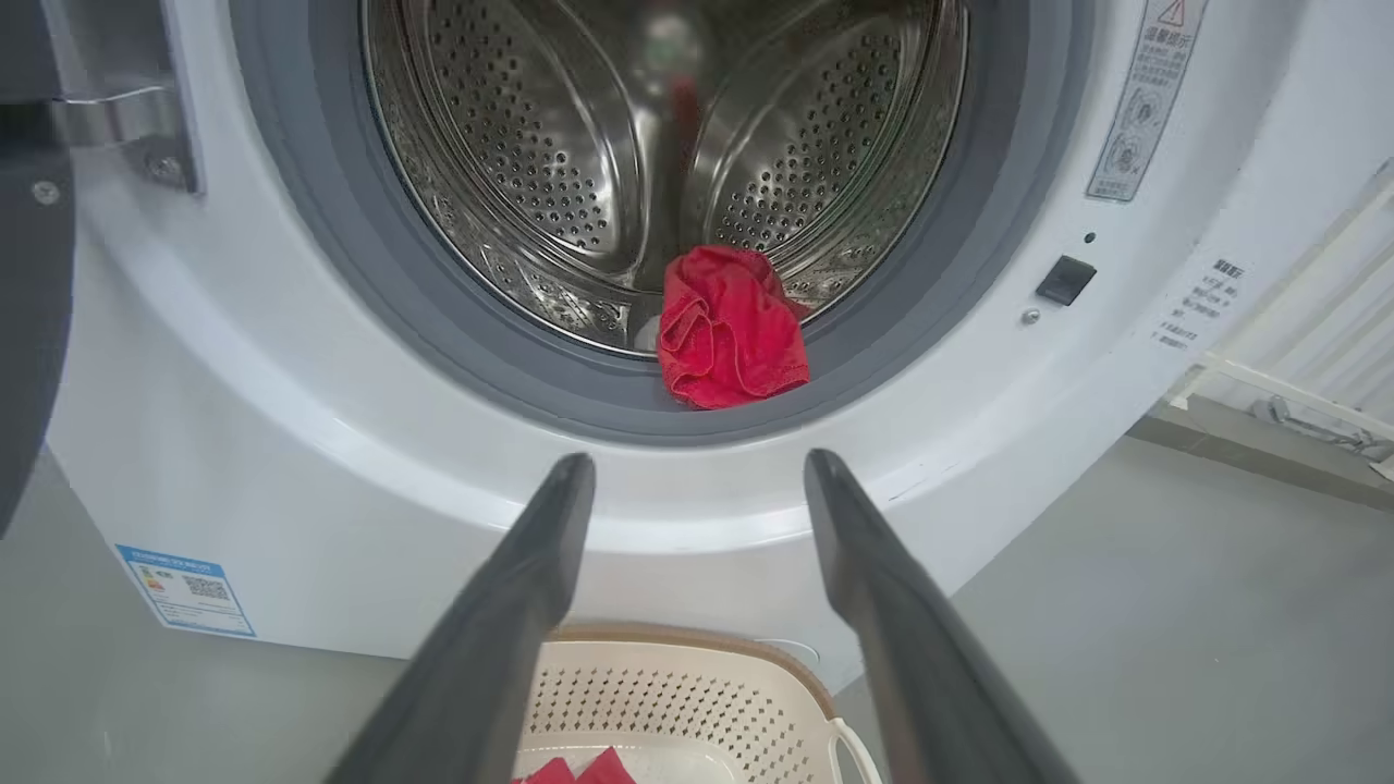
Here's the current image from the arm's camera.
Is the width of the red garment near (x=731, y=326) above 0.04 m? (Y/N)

Y

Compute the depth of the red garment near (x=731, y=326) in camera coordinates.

The red garment near (x=731, y=326) sits about 34 cm away.

